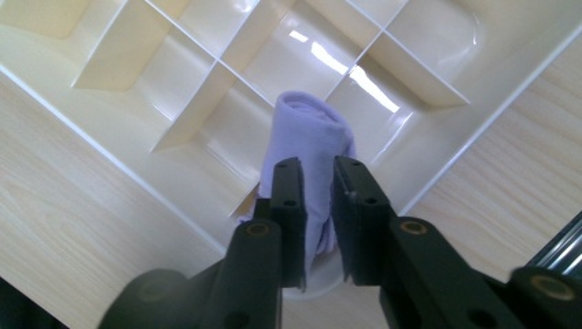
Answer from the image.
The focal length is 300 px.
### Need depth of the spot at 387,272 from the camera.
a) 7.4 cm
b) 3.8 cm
a

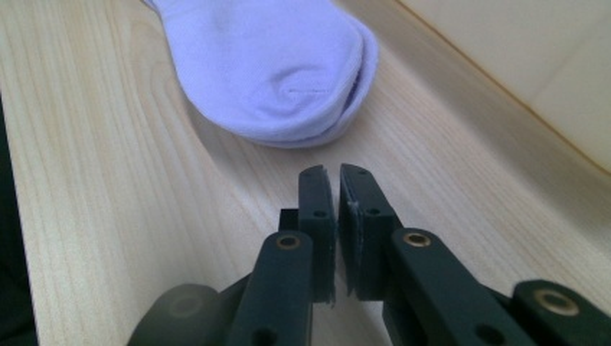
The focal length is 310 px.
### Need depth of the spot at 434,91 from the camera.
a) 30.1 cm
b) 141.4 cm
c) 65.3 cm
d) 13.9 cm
d

